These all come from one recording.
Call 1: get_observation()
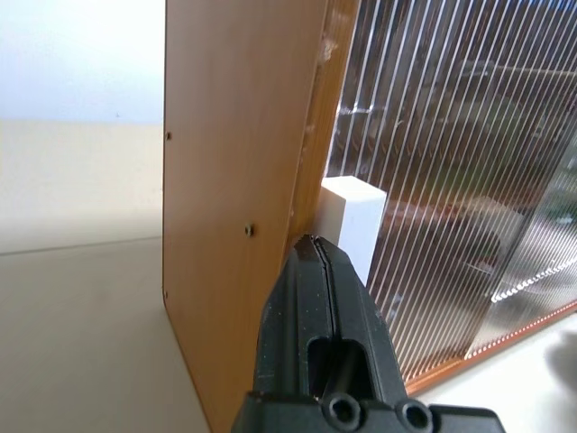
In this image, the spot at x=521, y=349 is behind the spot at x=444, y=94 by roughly 15.0 cm.
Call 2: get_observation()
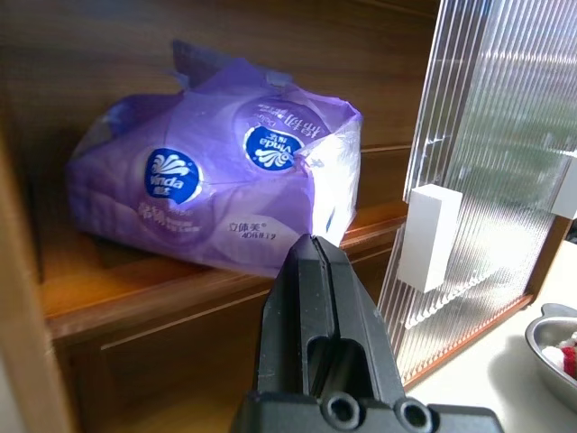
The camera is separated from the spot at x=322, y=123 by 14.4 cm.
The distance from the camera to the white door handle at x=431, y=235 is 18.8 cm.
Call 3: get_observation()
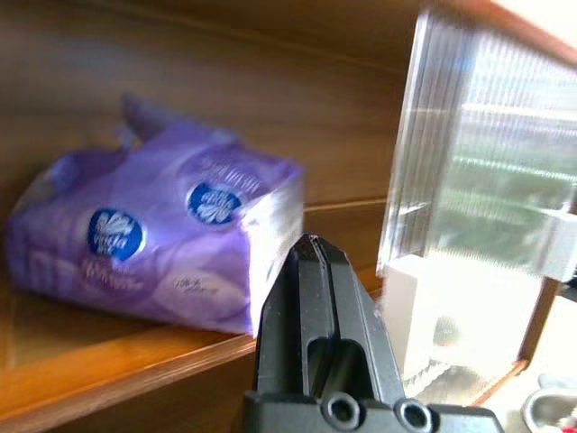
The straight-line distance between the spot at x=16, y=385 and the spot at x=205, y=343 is 5.3 cm.
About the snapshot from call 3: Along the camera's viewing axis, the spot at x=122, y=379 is 10.1 cm out.
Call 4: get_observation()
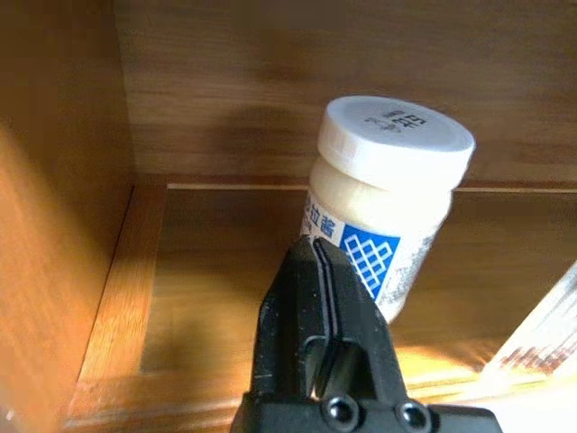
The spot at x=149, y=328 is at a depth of 17.2 cm.
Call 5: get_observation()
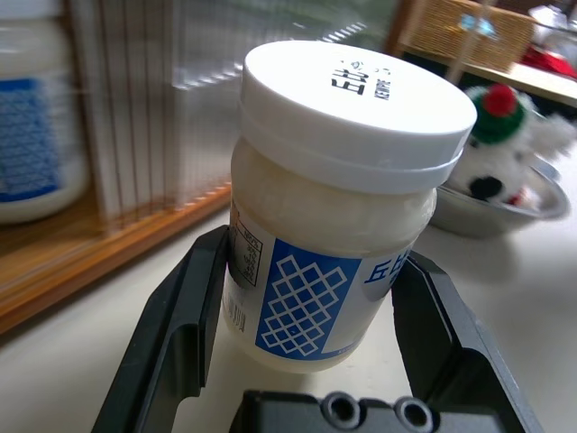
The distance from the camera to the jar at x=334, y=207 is 7.3 cm.
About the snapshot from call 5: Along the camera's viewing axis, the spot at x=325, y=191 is 7.2 cm out.
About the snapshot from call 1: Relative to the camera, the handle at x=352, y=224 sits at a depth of 10.5 cm.
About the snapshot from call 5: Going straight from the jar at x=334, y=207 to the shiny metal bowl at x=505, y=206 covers 20.3 cm.
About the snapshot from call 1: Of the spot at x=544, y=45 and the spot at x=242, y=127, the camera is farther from the spot at x=544, y=45.
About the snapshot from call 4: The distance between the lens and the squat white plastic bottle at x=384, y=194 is 13.0 cm.
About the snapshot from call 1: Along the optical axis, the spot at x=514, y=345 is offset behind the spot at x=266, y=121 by 16.2 cm.
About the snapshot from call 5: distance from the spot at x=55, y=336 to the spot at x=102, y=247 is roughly 3.9 cm
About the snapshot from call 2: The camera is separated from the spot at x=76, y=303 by 11.5 cm.
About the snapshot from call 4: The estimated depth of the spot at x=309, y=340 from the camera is 6.7 cm.
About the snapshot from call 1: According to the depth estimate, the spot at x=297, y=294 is 7.3 cm from the camera.
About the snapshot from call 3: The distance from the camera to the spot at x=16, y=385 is 10.0 cm.
